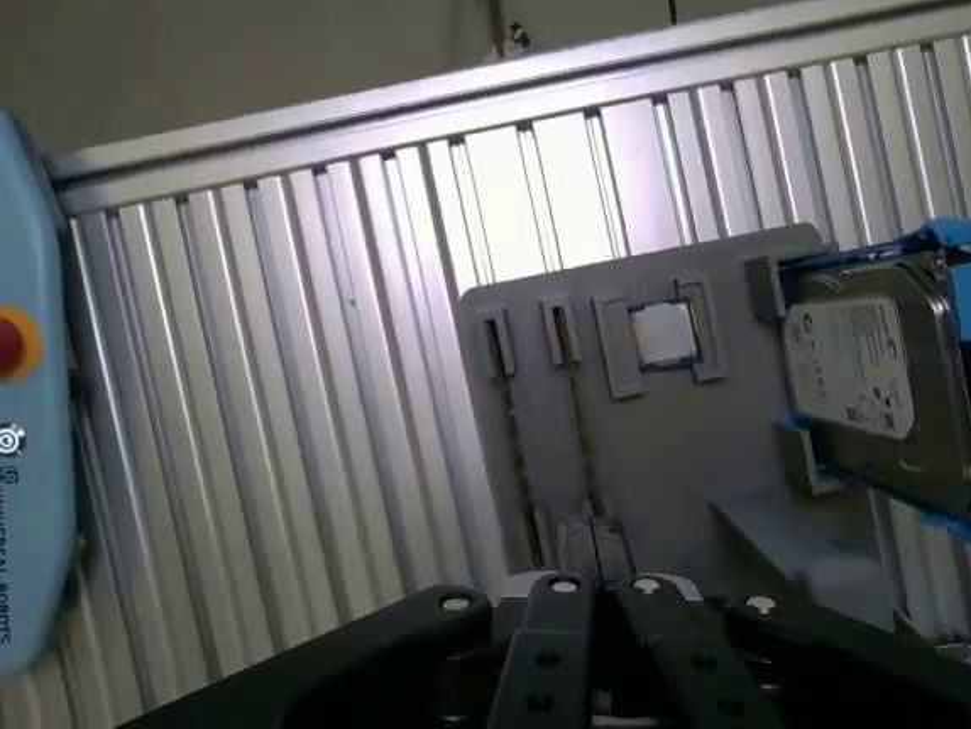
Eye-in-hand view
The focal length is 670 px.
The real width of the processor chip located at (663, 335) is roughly 3 cm.
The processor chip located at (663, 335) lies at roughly 37 cm from the camera.
